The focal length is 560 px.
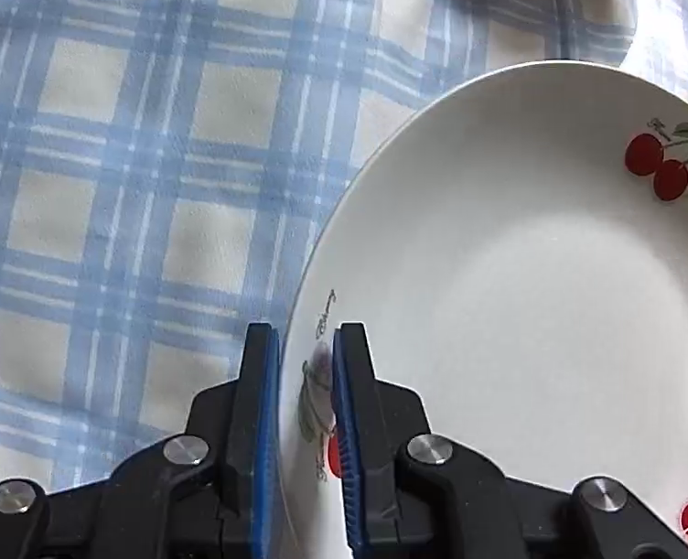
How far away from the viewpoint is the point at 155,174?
7.20 inches

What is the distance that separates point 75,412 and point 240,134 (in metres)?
0.113

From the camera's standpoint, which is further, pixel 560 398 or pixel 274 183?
pixel 274 183

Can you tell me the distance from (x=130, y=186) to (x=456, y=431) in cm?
13.0

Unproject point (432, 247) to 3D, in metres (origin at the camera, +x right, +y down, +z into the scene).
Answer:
(0.023, -0.008, 0.145)

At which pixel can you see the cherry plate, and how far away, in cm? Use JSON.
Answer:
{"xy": [554, 324], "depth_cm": 15.5}

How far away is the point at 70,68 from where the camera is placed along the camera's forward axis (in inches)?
6.87

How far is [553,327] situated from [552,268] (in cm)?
1.7

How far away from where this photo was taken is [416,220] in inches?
5.49

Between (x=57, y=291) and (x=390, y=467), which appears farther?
(x=57, y=291)

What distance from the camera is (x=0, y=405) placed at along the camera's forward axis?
169 mm

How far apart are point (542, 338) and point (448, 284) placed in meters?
0.033

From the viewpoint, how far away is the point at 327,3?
0.193 m

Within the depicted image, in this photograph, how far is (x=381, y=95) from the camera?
0.657ft

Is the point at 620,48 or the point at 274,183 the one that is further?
the point at 620,48

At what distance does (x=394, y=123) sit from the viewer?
20.4 cm

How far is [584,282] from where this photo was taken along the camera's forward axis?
159 millimetres

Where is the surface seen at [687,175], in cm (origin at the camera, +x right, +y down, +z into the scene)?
(11.3, -3.0, 15.9)

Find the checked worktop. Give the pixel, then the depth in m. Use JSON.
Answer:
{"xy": [42, 150], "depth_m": 0.173}
